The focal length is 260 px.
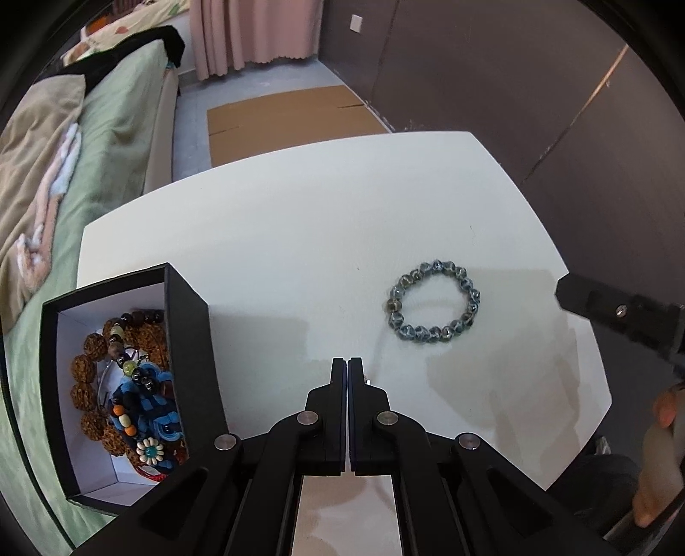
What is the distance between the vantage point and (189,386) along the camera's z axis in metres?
0.095

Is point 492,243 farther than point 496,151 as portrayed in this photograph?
No

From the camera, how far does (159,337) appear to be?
0.126 meters

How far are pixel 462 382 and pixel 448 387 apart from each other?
0.038ft

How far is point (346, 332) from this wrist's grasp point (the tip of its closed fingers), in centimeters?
3.2

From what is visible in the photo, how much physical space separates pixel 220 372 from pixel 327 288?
8.5cm

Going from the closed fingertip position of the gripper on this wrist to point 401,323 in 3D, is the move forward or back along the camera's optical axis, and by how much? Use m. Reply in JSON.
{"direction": "forward", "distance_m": 0.032}

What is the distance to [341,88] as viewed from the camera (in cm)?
100.7

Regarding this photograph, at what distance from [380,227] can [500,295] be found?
10.9 centimetres

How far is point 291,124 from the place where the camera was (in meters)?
0.856

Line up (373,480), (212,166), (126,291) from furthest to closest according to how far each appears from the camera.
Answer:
(212,166) → (373,480) → (126,291)

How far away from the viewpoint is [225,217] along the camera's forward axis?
17.5 centimetres

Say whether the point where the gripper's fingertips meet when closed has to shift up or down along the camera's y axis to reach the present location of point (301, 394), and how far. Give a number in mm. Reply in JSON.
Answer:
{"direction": "down", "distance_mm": 22}

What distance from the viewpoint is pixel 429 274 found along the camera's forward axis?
0.181 meters

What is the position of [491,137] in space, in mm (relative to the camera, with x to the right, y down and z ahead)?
(390, -423, 523)

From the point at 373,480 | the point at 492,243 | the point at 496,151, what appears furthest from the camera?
the point at 496,151

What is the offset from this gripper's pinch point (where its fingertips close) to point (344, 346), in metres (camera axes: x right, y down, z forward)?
(0.000, -0.005, 0.026)

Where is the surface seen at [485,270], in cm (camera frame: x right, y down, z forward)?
(11.3, -2.1, 18.9)

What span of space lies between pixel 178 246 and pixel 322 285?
0.365ft

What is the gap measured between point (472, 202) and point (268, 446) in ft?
0.793

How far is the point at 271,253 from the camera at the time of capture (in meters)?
0.171

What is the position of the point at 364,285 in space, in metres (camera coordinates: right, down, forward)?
(0.013, -0.008, 0.172)

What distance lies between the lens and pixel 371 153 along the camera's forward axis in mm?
216

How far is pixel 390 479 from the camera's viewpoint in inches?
5.16

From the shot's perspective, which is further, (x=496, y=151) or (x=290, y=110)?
(x=290, y=110)

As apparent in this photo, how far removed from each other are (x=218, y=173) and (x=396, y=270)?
168 mm
